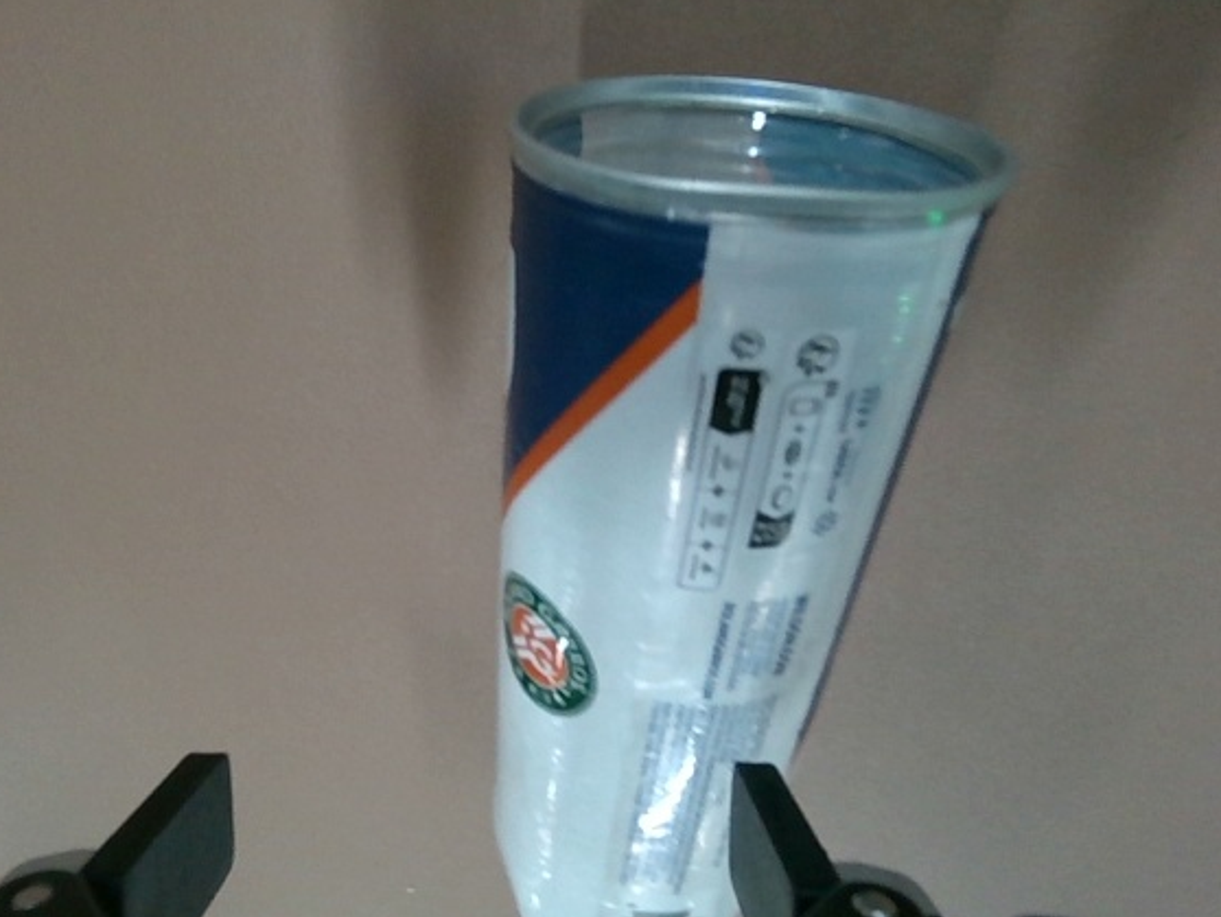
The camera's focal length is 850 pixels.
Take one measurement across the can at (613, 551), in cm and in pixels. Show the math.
Actual size ≈ 19.1 cm
Edge pixels: (501, 854), (787, 83)
Size in the image = sqrt((787 - 501)^2 + (854 - 83)^2) = 822 px
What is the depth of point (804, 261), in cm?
10.5
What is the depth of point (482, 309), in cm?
19.9
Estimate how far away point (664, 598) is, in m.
0.139
